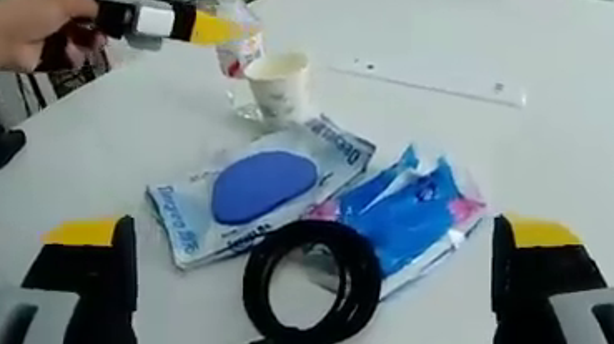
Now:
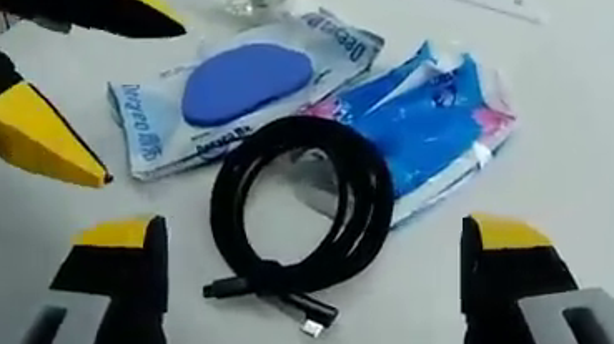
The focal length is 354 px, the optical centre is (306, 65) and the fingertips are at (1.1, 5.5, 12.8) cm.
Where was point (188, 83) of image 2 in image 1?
[215, 188]
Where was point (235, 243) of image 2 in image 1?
[263, 314]
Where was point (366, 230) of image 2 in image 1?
[359, 302]
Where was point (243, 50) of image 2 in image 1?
[258, 157]
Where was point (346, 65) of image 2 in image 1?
[345, 168]
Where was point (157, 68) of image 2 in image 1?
[186, 172]
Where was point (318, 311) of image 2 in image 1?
out of view
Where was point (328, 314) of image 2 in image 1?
out of view
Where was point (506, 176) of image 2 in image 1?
[480, 250]
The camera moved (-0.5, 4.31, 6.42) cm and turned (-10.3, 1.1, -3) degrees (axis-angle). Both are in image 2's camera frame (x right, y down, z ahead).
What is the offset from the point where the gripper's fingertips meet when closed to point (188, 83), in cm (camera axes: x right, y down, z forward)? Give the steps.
In image 1: (215, 188)
Lens distortion: too large to triangulate
Estimated depth ≈ 29.8 cm
Right of the camera ≈ -10.3 cm
Down from the camera ≈ 1.6 cm
Offset = (right, down, depth) - fingertips = (-10.3, 1.6, 29.8) - (1.1, 5.5, 12.8) = (-11.4, -3.9, 17.0) cm
Between the fingers? no
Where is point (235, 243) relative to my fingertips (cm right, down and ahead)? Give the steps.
In image 1: (263, 314)
Lens distortion: too large to triangulate
Estimated depth ≈ 17.5 cm
Right of the camera ≈ -3.9 cm
Down from the camera ≈ 9.8 cm
Offset = (right, down, depth) - fingertips = (-3.9, 9.8, 17.5) - (1.1, 5.5, 12.8) = (-5.0, 4.3, 4.7) cm
Between the fingers? no
